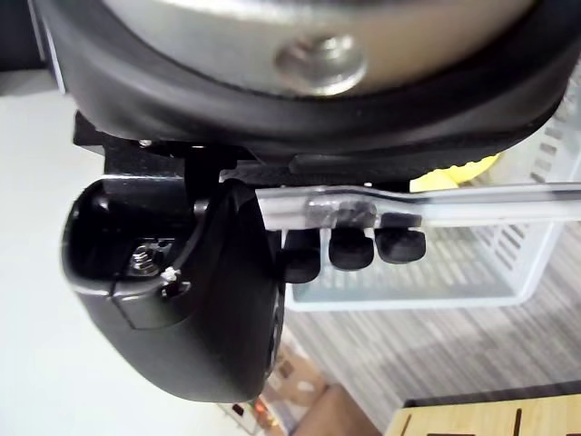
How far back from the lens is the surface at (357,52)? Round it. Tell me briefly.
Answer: The surface at (357,52) sits about 4 cm away.
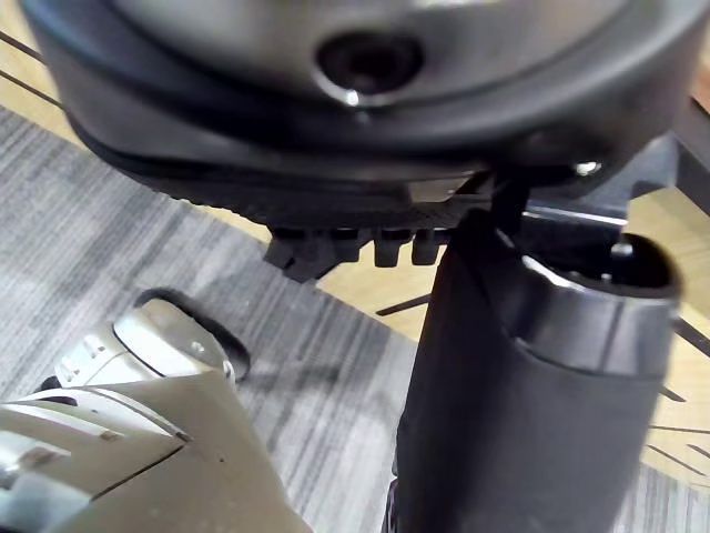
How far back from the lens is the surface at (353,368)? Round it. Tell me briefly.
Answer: The surface at (353,368) sits about 65 cm away.
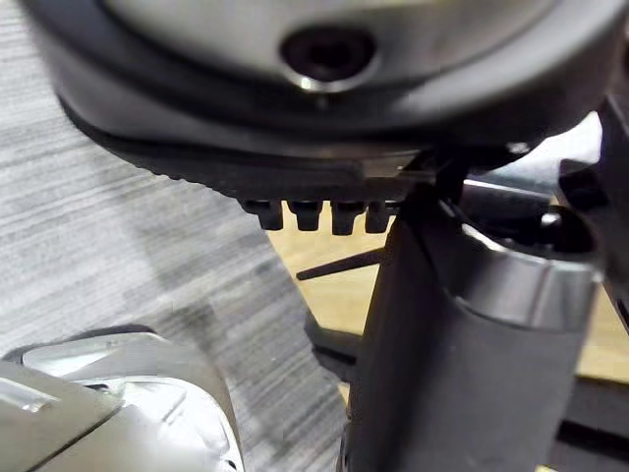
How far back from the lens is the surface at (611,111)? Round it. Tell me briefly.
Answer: The surface at (611,111) sits about 7 cm away.
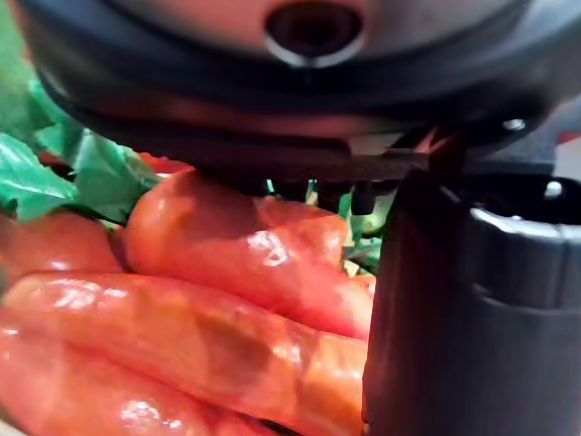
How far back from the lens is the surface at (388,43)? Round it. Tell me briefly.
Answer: The surface at (388,43) sits about 4 cm away.
